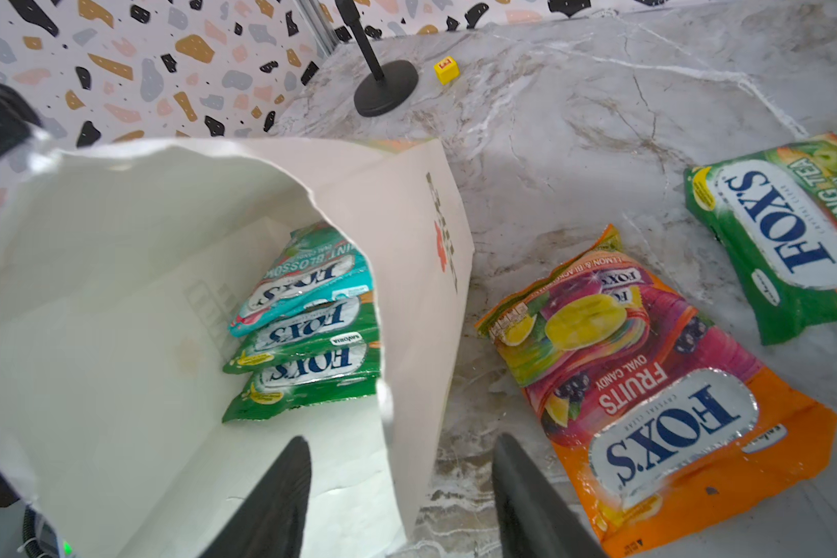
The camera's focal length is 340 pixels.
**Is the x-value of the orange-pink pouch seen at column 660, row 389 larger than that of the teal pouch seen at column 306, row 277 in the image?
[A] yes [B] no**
A

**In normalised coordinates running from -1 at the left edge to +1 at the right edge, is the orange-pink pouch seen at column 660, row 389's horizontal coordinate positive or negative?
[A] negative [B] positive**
B

